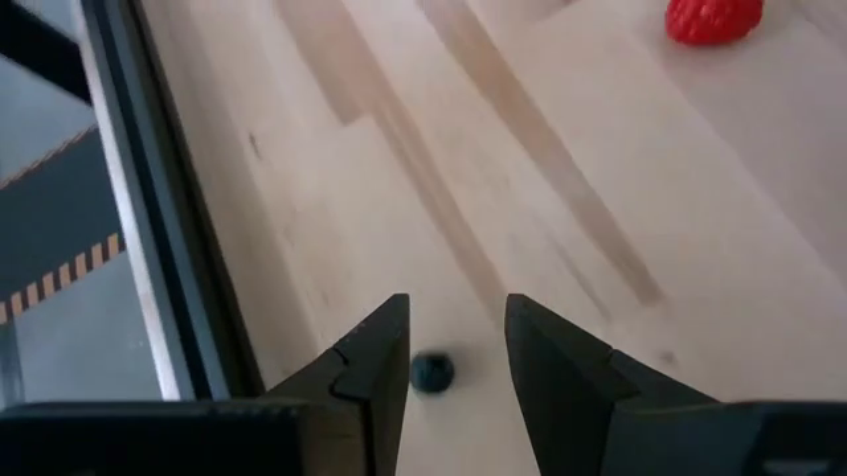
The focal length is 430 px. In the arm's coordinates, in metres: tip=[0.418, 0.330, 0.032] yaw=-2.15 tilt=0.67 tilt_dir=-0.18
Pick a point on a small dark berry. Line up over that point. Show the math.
Small dark berry: pixel (433, 373)
Going straight down, the gripper lands at: (490, 325)
Offset right in the picture ≈ -0.018 m
Offset up in the picture ≈ -0.015 m
Picture right, in the arm's axes = (cos(yaw), sin(yaw)) = (cos(-2.15), sin(-2.15)) = (-0.547, -0.837)
Picture up, in the arm's axes = (-sin(yaw), cos(yaw)) = (0.837, -0.547)
Move = offset right × picture right + offset up × picture up = -0.018 × (-0.547, -0.837) + (-0.015) × (0.837, -0.547) = (-0.003, 0.023) m
Goal = tip + move = (0.418, 0.330) + (-0.003, 0.023) = (0.415, 0.353) m
Length of the move = √((-0.003)² + 0.023²) = 0.023 m
Already lined up (within 0.02 m)? 0.023 ≥ 0.02, so no
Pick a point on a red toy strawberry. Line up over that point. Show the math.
Red toy strawberry: pixel (713, 20)
Going straight down, the gripper lands at: (490, 325)
Offset right in the picture ≈ 0.079 m
Offset up in the picture ≈ 0.096 m
Picture right, in the arm's axes = (cos(yaw), sin(yaw)) = (cos(-2.15), sin(-2.15)) = (-0.547, -0.837)
Picture up, in the arm's axes = (-sin(yaw), cos(yaw)) = (0.837, -0.547)
Move = offset right × picture right + offset up × picture up = 0.079 × (-0.547, -0.837) + 0.096 × (0.837, -0.547) = (0.037, -0.119) m
Goal = tip + move = (0.418, 0.330) + (0.037, -0.119) = (0.455, 0.211) m
Length of the move = √(0.037² + (-0.119)²) = 0.125 m
Already lined up (within 0.02 m)? 0.125 ≥ 0.02, so no
